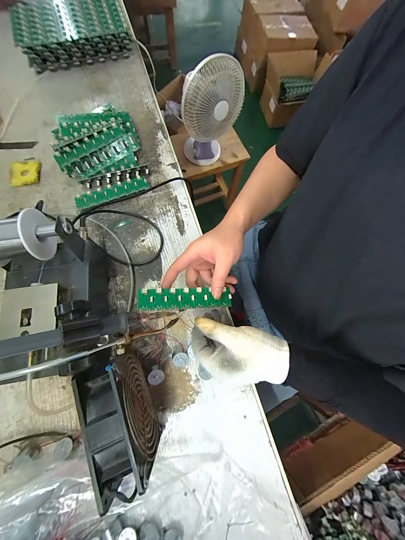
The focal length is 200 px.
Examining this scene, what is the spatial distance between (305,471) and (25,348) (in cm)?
64.0

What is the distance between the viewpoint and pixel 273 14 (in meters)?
1.202

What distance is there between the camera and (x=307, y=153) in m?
0.320

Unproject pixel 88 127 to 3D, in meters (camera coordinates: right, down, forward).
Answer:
(-0.224, -0.279, 0.398)

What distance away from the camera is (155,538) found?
25.0 centimetres

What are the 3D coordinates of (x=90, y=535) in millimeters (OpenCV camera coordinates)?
(-138, 327, 249)

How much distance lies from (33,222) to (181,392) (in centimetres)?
31.2

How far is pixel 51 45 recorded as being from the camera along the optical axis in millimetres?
438

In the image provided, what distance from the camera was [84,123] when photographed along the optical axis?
1.300ft

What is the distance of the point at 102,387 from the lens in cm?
21.7

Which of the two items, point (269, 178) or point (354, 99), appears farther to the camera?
point (269, 178)

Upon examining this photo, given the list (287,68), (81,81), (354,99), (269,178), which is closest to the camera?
(354,99)

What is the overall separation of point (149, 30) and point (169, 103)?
811 mm

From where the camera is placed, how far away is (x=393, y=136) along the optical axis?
189 millimetres

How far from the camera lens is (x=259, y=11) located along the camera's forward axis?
1.213 meters

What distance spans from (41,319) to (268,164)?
0.432 metres

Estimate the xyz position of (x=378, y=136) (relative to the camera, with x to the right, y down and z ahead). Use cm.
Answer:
(17.5, -13.3, 20.1)

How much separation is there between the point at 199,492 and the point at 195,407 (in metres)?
0.099

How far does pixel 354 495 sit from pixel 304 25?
192.3cm

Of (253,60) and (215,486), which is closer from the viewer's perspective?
(215,486)

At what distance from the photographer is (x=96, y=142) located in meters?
0.385

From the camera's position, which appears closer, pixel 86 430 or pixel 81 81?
pixel 86 430

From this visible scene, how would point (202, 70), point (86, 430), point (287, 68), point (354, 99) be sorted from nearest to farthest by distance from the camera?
point (86, 430), point (354, 99), point (202, 70), point (287, 68)
